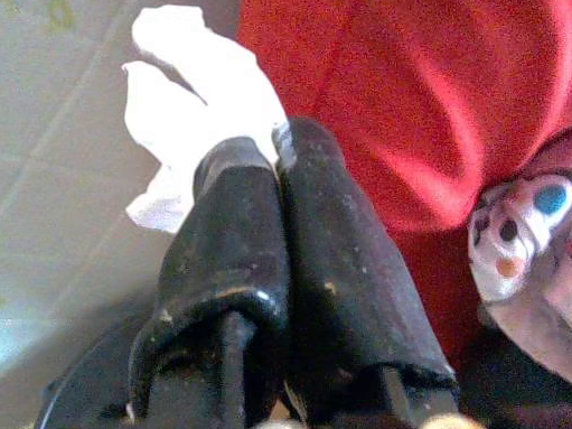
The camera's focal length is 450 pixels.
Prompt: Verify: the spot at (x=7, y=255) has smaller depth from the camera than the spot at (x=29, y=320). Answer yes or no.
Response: Yes.

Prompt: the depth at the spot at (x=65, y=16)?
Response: 25.3 cm.

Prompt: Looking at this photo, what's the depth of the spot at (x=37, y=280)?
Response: 40.5 cm.

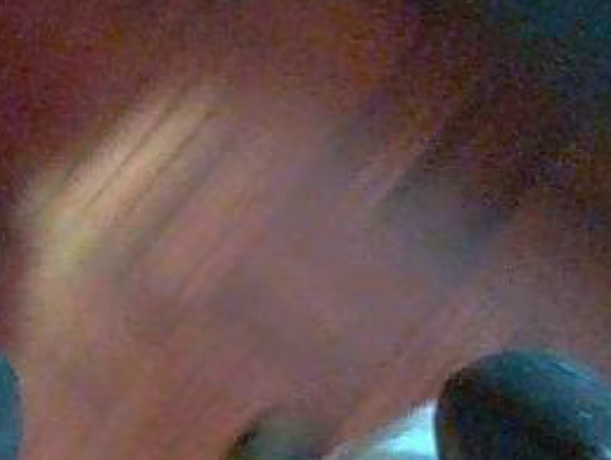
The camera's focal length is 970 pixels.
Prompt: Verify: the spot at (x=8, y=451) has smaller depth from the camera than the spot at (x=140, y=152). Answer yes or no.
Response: Yes.

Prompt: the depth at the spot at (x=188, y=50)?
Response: 64.9 cm.

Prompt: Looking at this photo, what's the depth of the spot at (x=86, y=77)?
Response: 63.5 cm.

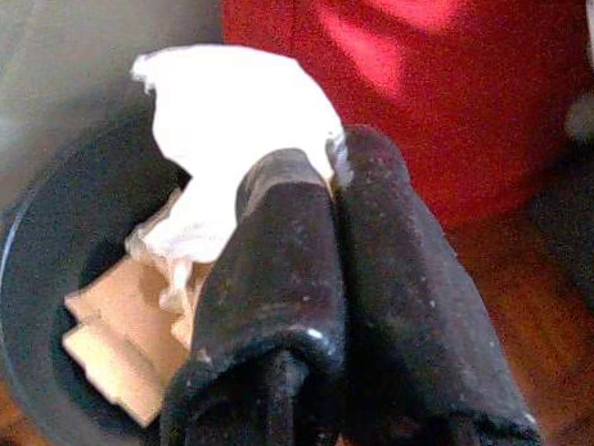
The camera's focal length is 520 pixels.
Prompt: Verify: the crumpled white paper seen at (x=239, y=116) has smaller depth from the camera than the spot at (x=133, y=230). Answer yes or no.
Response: Yes.

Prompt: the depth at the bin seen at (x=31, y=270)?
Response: 41.4 cm.

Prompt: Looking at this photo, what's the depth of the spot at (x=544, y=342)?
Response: 63.7 cm.

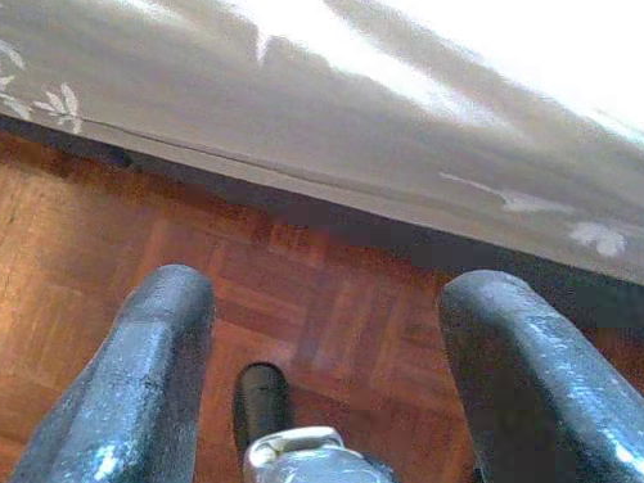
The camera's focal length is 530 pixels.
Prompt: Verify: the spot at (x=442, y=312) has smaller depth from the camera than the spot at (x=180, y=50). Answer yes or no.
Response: Yes.

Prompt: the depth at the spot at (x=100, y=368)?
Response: 6.3 cm.

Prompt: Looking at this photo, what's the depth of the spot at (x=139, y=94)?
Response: 32.7 cm.

